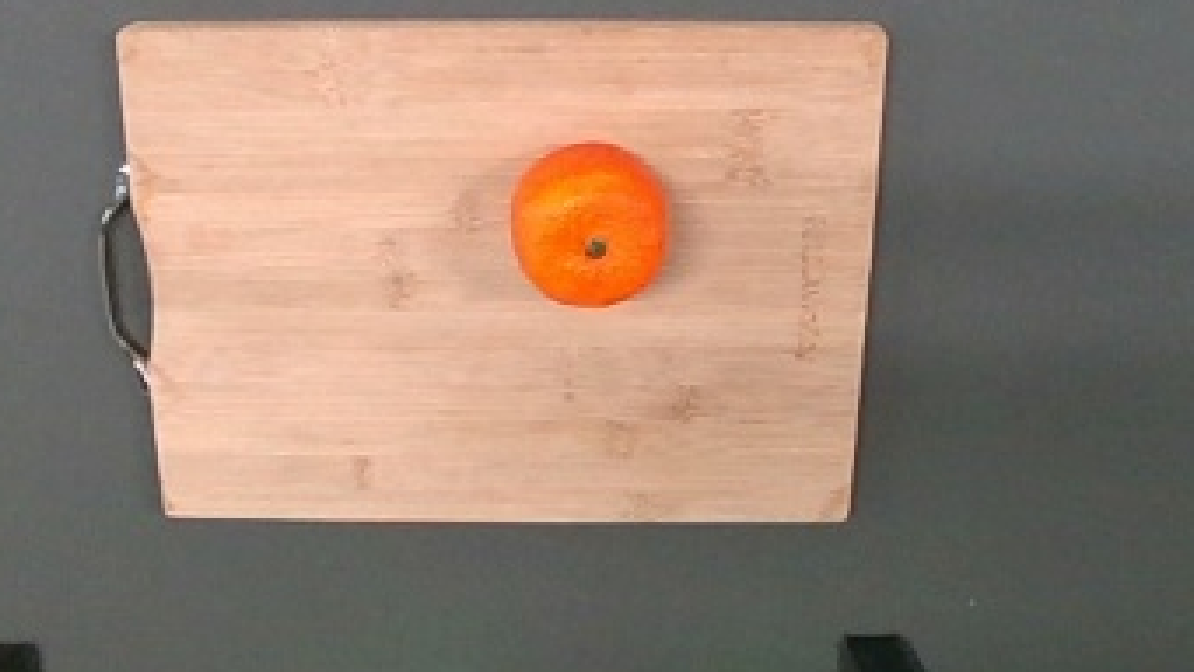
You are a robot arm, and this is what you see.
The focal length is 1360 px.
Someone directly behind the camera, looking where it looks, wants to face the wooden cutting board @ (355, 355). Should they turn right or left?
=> left
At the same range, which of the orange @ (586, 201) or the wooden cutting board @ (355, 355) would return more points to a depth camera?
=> the wooden cutting board
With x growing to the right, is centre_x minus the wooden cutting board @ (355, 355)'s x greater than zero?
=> yes
